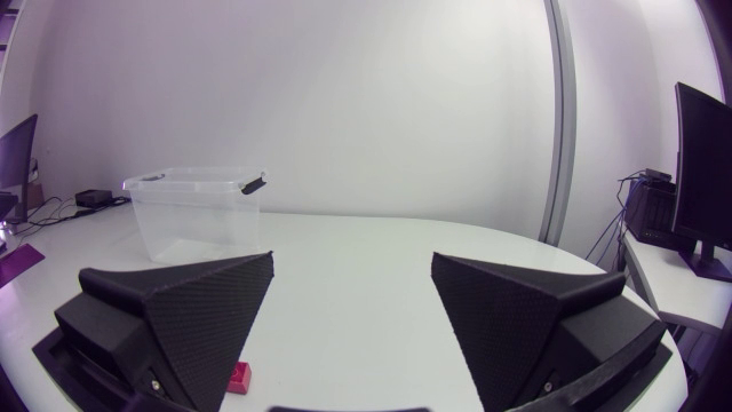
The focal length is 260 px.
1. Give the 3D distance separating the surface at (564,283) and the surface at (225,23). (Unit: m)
1.000 metres
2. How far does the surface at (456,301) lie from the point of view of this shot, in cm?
8.2 centimetres
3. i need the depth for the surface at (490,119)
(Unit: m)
0.742 metres
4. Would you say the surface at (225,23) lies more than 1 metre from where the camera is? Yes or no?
no
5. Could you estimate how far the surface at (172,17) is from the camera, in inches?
25.6 inches
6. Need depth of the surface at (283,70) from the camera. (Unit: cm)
71.8 centimetres
